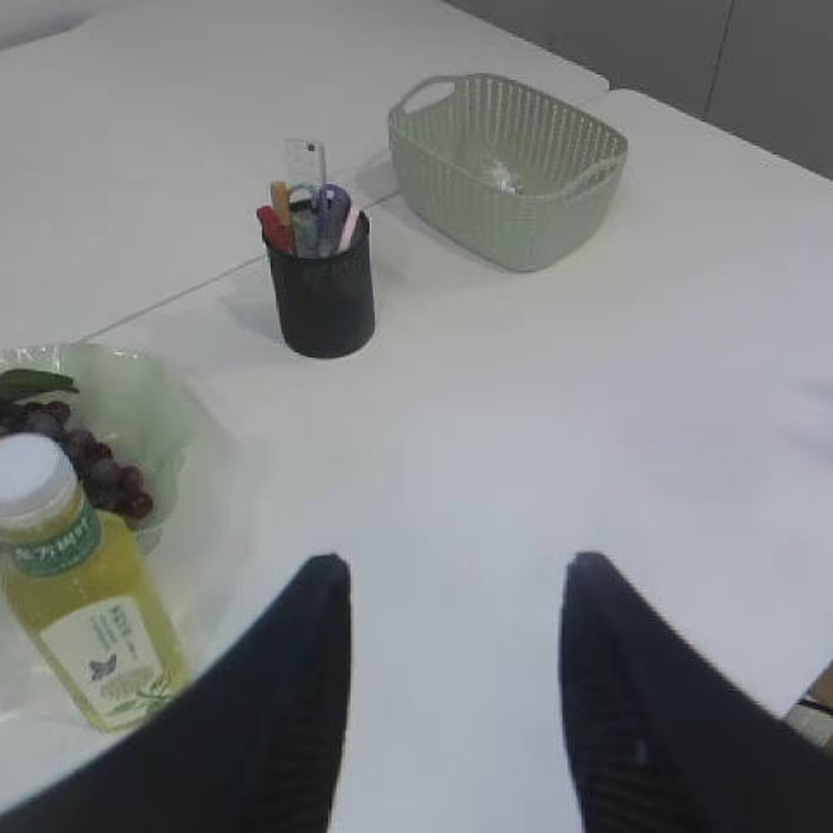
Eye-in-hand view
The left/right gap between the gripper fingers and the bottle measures 6.8 inches left.
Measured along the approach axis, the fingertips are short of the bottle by 9.4 inches.
